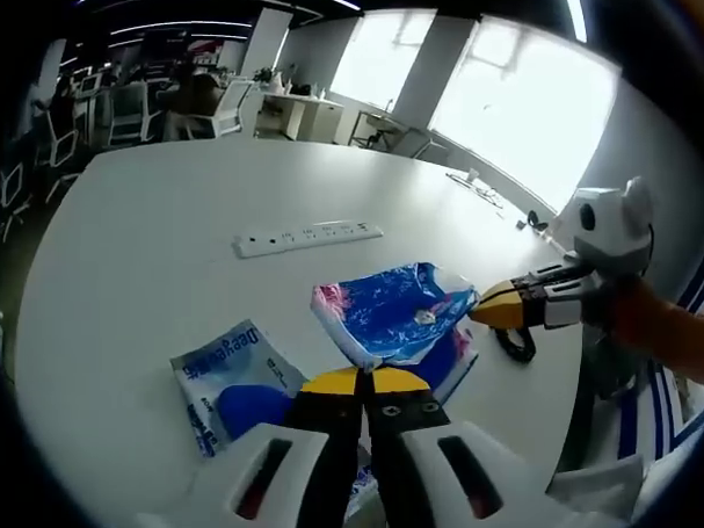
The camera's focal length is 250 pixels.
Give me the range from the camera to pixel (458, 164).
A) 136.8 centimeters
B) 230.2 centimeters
B)
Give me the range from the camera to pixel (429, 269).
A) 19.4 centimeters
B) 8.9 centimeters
A)
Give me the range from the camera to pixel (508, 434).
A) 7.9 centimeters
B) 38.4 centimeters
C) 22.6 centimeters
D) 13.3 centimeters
C)
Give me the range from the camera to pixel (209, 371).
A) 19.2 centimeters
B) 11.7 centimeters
A)
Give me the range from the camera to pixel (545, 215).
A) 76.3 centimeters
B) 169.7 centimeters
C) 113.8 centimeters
B)
